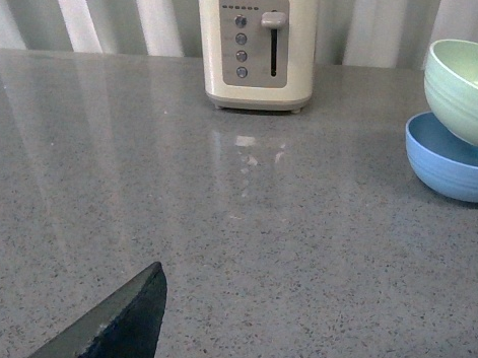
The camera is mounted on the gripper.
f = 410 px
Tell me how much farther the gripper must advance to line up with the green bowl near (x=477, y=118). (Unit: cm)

Approximately 23.7 cm.

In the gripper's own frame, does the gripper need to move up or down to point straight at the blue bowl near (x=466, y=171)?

Move the gripper down.

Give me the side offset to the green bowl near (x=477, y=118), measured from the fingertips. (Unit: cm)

About 14.2 cm to the right.

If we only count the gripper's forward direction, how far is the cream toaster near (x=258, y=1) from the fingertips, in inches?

The cream toaster near (x=258, y=1): 17.4 in.

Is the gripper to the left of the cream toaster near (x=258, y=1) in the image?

No.

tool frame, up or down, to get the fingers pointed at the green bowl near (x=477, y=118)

Go down.

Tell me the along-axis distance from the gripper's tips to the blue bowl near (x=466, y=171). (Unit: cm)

The blue bowl near (x=466, y=171) is 23.0 cm ahead.

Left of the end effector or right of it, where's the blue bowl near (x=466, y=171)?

Looks like right.

